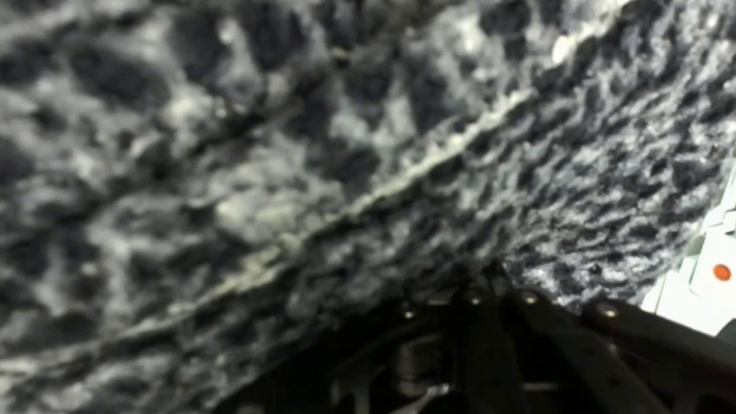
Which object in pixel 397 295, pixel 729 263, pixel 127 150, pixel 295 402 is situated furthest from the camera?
pixel 729 263

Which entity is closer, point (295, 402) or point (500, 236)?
point (295, 402)

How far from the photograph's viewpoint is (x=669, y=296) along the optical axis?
15.28 inches

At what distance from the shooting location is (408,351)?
11.7 cm

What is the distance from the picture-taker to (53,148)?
0.07 meters

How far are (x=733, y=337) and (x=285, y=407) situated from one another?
1.456 ft

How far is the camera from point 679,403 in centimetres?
10.2

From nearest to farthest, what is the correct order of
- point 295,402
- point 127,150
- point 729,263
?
point 127,150, point 295,402, point 729,263

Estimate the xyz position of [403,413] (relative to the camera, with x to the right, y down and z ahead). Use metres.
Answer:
(0.009, 0.051, 0.117)

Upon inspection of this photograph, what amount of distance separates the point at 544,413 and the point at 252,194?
0.07m

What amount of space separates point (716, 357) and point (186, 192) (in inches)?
4.33

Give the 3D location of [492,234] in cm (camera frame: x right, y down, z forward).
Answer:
(3.1, 0.7, 11.8)

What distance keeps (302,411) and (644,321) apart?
8.3cm

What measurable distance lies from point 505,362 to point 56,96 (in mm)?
86

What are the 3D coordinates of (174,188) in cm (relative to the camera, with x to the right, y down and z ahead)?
(-2.9, -0.3, 7.4)

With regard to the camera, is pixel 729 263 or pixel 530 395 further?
pixel 729 263

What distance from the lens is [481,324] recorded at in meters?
0.11

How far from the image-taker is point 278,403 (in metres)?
0.09

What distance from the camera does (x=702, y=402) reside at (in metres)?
0.10

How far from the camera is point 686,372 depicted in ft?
0.33

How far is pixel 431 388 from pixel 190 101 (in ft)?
0.30

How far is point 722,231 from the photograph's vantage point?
333 mm

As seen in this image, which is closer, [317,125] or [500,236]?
[317,125]
